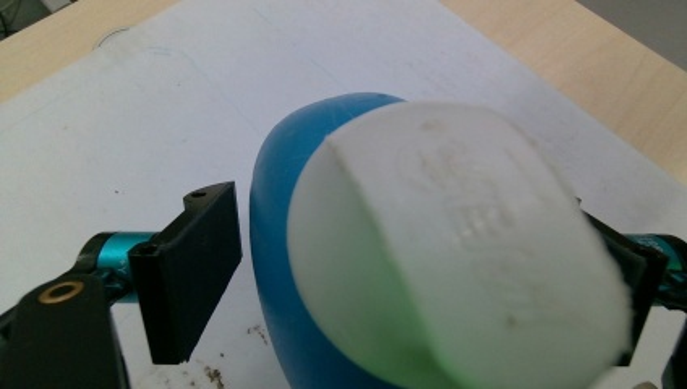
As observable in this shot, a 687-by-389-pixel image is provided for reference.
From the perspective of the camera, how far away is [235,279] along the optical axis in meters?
0.220

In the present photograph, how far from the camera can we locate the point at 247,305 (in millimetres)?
214

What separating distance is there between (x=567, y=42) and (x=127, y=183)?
1.236 ft

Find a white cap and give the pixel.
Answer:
(454, 250)

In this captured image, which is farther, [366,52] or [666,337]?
[366,52]

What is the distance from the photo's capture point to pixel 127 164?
25.0 centimetres

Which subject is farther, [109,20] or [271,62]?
[109,20]

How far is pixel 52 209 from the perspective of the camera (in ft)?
0.780

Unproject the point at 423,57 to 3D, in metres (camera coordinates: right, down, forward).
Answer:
(0.064, -0.111, 0.283)

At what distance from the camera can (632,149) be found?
0.824ft

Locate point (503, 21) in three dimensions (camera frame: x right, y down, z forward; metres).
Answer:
(0.144, -0.156, 0.315)

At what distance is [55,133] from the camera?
26.0 centimetres

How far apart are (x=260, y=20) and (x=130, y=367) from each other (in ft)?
0.895

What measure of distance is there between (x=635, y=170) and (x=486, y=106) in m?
0.111

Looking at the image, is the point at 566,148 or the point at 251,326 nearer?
the point at 251,326

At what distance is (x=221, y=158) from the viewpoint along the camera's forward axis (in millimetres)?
251

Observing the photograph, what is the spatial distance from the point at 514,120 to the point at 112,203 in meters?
0.293

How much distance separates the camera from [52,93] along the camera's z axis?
10.75 inches
